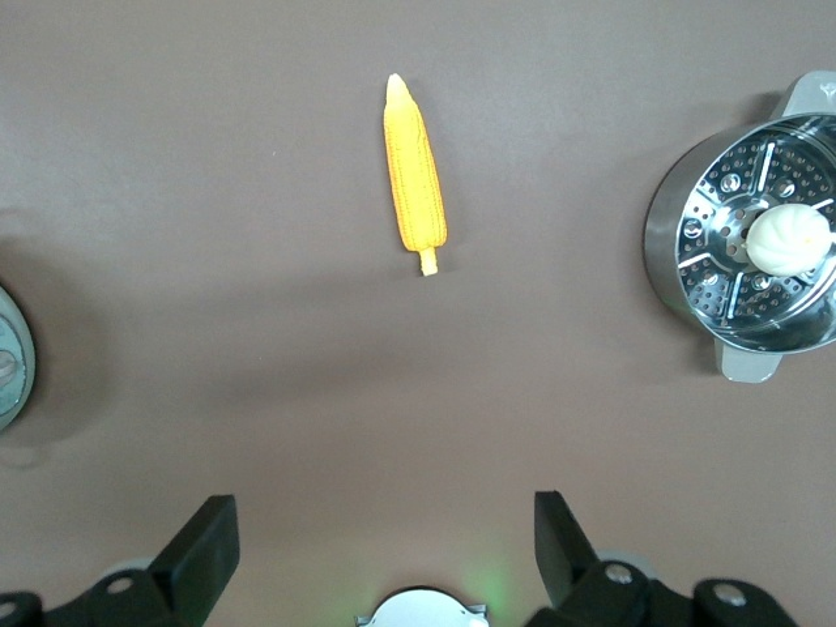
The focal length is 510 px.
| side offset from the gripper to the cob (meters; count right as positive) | +0.009 |
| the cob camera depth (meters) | 0.524 |
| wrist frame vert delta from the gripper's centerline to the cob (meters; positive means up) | +0.144 |
